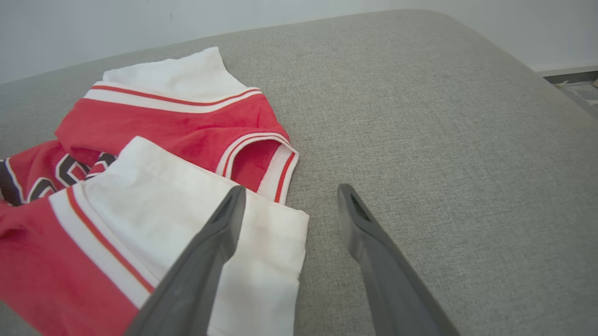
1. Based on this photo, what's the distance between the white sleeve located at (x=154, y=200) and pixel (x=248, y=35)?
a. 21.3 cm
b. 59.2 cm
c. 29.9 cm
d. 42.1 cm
c
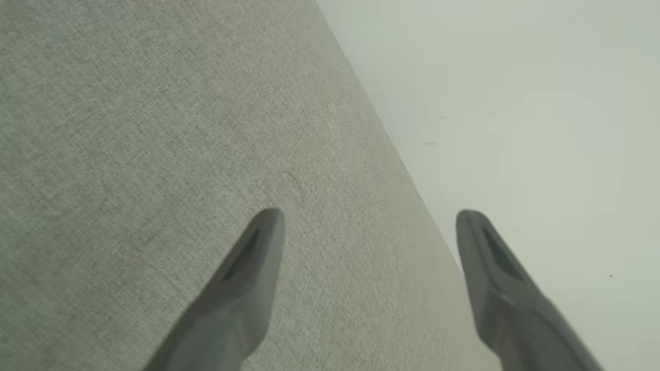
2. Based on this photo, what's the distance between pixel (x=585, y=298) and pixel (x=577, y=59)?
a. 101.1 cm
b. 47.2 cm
b
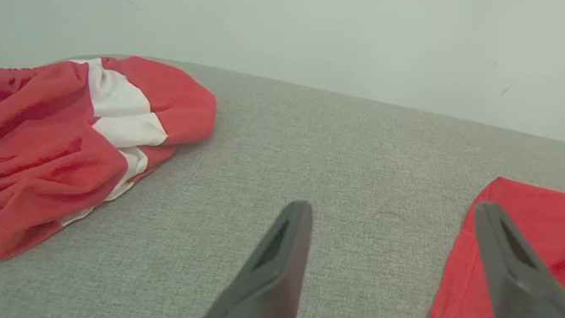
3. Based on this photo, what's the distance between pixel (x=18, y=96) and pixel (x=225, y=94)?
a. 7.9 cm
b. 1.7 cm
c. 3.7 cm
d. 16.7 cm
d
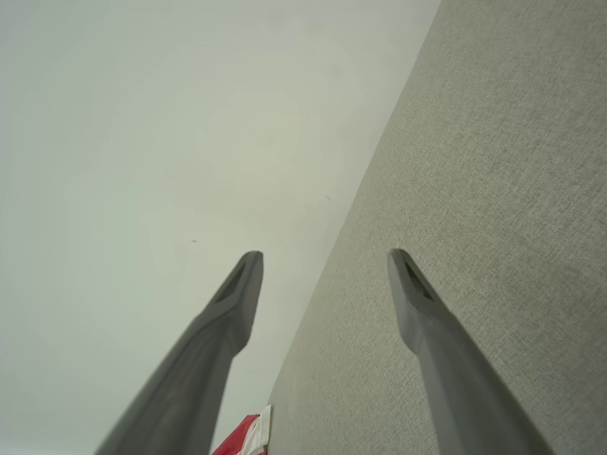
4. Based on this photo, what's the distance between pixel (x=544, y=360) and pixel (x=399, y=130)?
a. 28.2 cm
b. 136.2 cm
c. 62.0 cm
a
